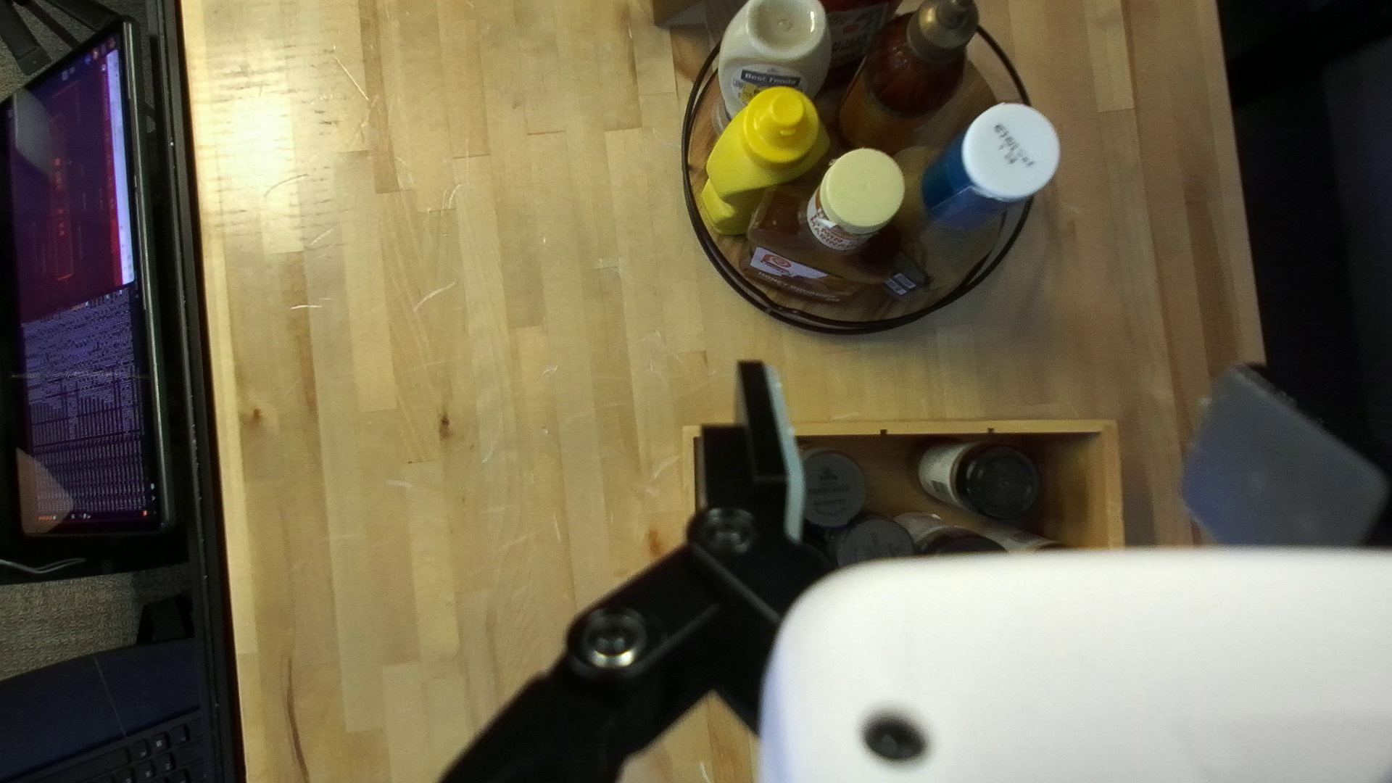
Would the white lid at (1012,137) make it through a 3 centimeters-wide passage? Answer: No.
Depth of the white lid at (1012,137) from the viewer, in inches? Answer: Maybe 13 inches.
